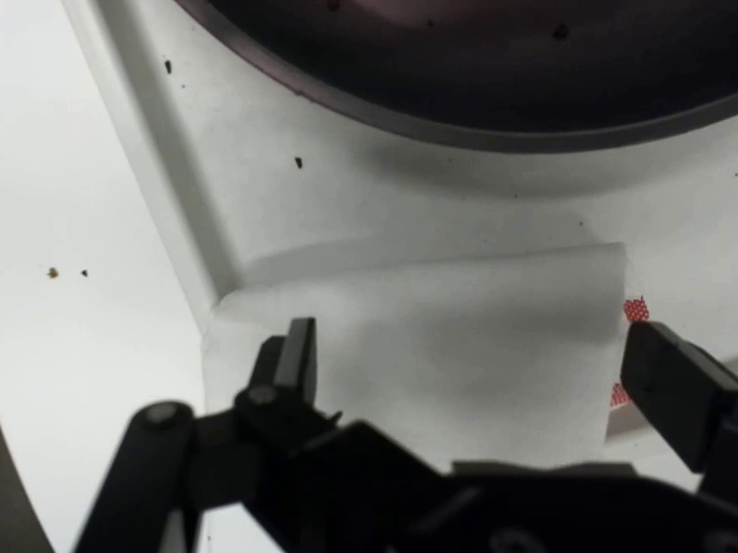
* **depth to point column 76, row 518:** 277mm.
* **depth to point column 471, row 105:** 200mm.
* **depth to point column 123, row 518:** 81mm.
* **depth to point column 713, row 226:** 234mm.
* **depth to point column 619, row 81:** 213mm.
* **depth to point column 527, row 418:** 195mm.
